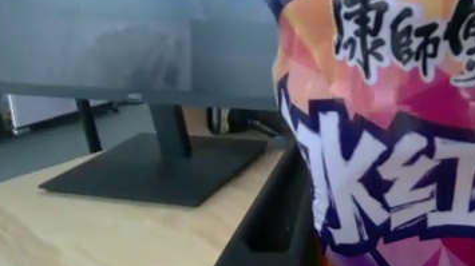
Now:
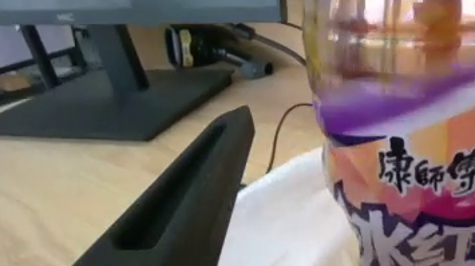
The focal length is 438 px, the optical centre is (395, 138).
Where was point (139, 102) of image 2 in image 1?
[186, 168]
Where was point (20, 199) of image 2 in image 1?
[94, 256]
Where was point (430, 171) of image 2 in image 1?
moved
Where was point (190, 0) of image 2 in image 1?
[244, 90]
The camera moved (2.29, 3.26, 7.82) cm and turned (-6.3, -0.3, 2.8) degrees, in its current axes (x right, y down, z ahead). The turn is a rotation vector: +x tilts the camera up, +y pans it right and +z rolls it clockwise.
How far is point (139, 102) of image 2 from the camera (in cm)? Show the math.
In image 1: (186, 168)
Lens distortion: small
Without the rotation = (186, 168) rotated by (6.3, 0.3, -2.8) degrees = (190, 130)
Parallax in x = 190 − 139 = 51 px
Pixels from centre = 190 − 395 = -205 px
Depth = (focal length × move right − pixels from centre × move ahead) ÷ parallax = (438 × 2.29 − (-205) × 7.82) ÷ 51 = (1003.02 − (-1603.1)) ÷ 51 = 2606.12 ÷ 51 = 51.1 cm
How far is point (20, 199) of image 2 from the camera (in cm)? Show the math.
In image 1: (94, 256)
Lens distortion: too large to triangulate
Depth by eye ≈ 35.8 cm
